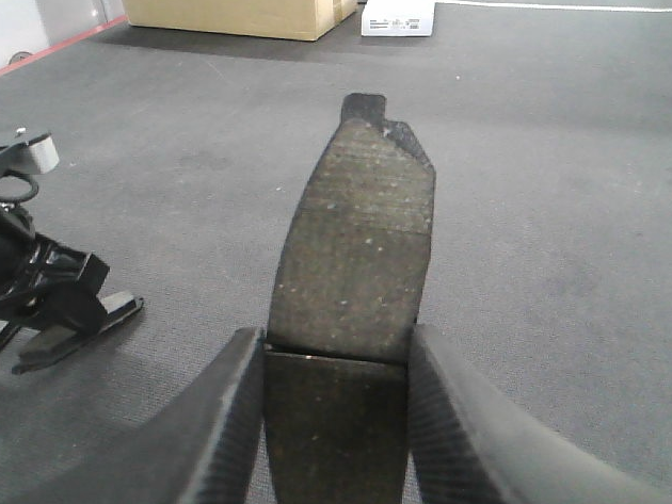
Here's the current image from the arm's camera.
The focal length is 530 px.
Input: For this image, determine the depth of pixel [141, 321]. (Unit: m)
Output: 0.453 m.
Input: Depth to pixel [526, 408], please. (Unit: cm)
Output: 37.3 cm.
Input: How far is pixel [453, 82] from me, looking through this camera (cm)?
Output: 85.4 cm.
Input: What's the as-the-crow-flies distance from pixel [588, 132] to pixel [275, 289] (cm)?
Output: 69.2 cm.
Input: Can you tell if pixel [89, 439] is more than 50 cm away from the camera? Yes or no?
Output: No.
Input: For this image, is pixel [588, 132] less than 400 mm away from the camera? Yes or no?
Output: No.
